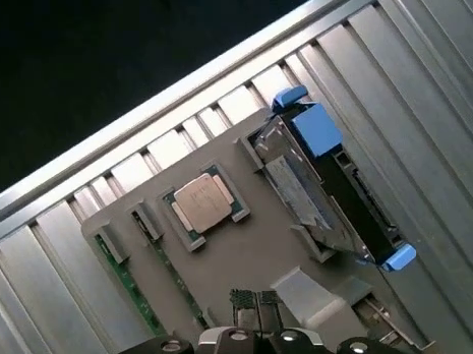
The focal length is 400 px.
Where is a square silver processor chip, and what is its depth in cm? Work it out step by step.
Position in the image: (201, 200)
Edge pixels: (191, 182), (217, 222)
Apparent size = sqrt((217 - 191)^2 + (222 - 182)^2) = 48 px
Actual size: about 4.2 cm
Distance = focal length * actual size / apparent size = 400 * 4.2 / 48 = 35.0 cm
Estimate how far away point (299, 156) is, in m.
0.238
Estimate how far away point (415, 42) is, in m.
0.413
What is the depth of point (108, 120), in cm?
121.9
